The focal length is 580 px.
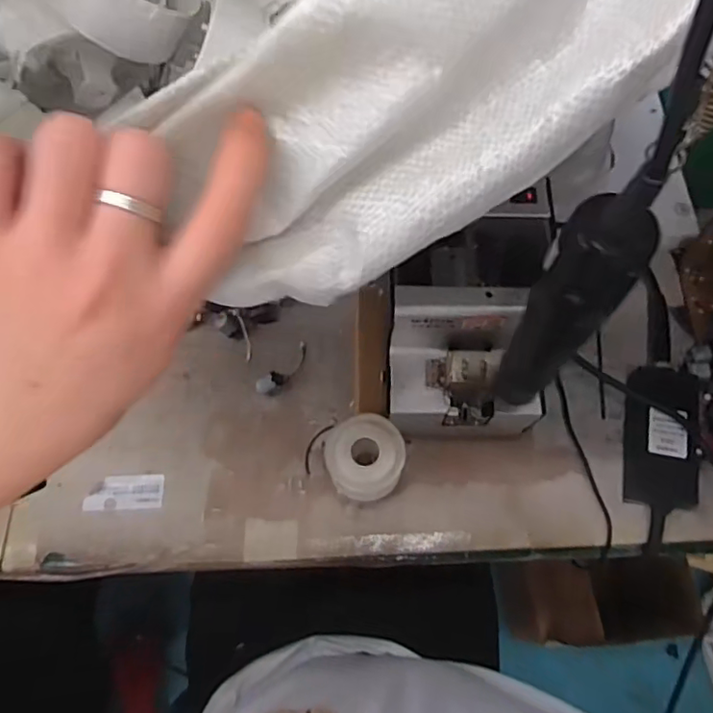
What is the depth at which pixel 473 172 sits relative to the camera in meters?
0.207

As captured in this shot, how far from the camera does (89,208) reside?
18.5cm

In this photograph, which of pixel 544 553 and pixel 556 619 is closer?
pixel 544 553

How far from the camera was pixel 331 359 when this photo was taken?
1.840 feet

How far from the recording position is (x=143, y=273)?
0.194 meters

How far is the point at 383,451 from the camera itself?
0.460 metres

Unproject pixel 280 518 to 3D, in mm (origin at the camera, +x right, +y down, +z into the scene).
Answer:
(-66, 141, 501)

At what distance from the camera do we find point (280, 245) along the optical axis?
0.762ft

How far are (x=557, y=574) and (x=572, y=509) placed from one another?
0.553m

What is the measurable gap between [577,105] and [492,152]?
32 mm

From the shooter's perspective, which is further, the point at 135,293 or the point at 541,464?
the point at 541,464

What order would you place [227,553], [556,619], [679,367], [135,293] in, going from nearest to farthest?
[135,293], [227,553], [679,367], [556,619]

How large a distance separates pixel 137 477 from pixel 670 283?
555 millimetres

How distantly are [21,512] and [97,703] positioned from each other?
0.376 meters

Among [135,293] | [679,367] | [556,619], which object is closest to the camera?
[135,293]

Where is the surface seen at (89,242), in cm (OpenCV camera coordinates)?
(-8.7, -3.7, 18.7)

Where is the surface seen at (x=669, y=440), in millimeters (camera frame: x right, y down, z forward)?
(270, 73, 497)

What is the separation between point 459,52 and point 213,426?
41.8cm

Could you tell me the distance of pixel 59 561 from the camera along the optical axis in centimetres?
48.8

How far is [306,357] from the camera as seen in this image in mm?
562

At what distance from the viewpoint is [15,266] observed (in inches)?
7.29

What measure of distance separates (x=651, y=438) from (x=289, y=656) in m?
0.393

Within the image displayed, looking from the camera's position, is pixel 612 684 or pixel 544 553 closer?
pixel 544 553
